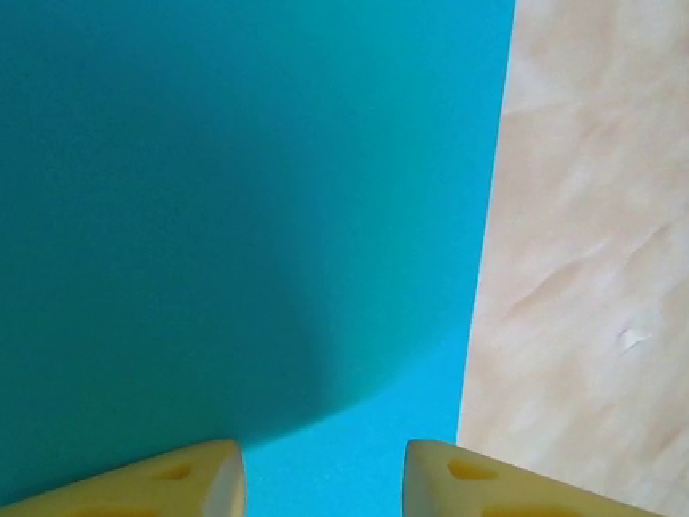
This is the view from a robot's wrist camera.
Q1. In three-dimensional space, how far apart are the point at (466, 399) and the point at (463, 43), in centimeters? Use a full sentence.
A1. The real-world distance between the point at (466, 399) and the point at (463, 43) is approximately 6.9 cm.

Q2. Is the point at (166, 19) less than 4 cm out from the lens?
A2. No

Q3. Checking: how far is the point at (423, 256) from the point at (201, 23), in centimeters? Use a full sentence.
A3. The 3D distance between the point at (423, 256) and the point at (201, 23) comes to 5.0 cm.

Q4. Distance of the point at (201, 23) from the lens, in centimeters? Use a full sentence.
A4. The image puts the point at (201, 23) at a depth of 6.6 cm.

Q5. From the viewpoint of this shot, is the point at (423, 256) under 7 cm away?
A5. No

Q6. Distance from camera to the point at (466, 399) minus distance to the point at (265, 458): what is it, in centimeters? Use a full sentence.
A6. Depth-wise, the point at (466, 399) exceeds the point at (265, 458) by 3.4 cm.

